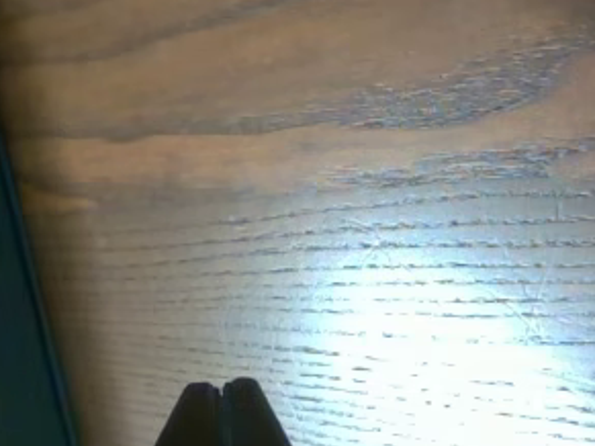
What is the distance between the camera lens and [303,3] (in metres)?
0.158

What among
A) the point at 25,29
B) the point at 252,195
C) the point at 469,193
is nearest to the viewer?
the point at 469,193

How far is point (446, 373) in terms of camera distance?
0.172 meters

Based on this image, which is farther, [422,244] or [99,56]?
[99,56]

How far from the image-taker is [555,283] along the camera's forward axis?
0.497 ft

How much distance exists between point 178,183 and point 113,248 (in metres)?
0.040

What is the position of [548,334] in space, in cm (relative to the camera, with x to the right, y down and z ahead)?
(5.5, 2.4, 15.6)

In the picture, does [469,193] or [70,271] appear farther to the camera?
[70,271]

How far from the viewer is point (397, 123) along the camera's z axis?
0.514 ft

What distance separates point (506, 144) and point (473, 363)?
5.4cm

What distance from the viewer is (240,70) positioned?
0.563ft

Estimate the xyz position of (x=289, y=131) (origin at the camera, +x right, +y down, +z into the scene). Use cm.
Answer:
(-0.3, -2.3, 17.1)

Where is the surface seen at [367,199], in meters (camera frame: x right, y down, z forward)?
(0.016, -0.006, 0.167)

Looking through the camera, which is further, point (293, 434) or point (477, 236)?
point (293, 434)

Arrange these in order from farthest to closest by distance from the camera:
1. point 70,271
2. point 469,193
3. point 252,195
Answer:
point 70,271 > point 252,195 > point 469,193

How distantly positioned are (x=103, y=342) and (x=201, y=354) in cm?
4.5

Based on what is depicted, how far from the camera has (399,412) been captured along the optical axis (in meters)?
0.182

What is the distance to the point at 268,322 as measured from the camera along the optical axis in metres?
0.194

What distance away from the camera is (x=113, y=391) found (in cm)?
23.9

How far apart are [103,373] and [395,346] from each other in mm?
117

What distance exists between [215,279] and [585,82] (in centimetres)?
11.1

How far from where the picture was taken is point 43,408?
24.3 cm
